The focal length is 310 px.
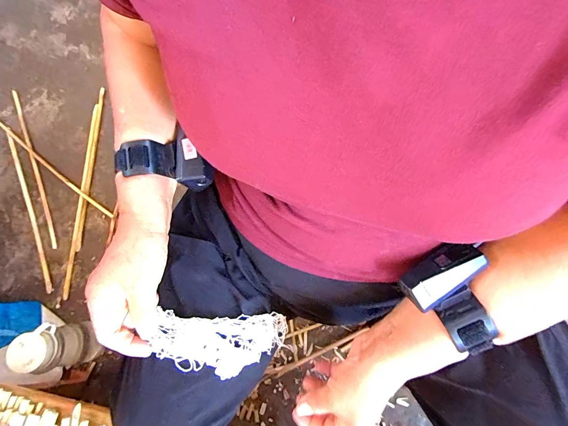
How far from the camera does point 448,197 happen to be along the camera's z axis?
17.5 cm

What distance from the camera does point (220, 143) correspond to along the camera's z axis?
0.736 ft

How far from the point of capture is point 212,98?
199 millimetres

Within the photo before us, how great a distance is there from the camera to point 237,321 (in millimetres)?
361

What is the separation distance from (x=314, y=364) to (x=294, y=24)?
0.648m

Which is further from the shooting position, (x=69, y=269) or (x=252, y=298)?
(x=69, y=269)

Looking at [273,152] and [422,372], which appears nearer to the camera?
[273,152]

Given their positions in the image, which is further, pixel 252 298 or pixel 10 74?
pixel 10 74

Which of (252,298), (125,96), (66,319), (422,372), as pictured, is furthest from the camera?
(66,319)

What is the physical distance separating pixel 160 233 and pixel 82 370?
1.829 ft

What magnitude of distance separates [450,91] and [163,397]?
0.371m

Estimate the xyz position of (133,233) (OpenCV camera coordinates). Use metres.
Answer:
(-0.137, 0.019, 0.282)

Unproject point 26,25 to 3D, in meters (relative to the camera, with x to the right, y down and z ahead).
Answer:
(-0.755, -0.551, 0.911)

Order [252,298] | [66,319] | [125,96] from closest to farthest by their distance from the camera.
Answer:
[125,96], [252,298], [66,319]

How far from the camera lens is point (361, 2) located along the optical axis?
5.37 inches

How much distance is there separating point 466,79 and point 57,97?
102.9cm

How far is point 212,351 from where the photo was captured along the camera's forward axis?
0.337m

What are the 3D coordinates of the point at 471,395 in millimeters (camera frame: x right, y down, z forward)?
(193, 188, 320)

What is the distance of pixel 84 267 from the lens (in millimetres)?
730

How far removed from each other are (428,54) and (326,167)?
0.081 m

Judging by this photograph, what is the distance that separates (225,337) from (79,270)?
55.8cm

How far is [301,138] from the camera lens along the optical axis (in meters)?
0.194

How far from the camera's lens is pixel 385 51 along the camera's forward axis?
147mm
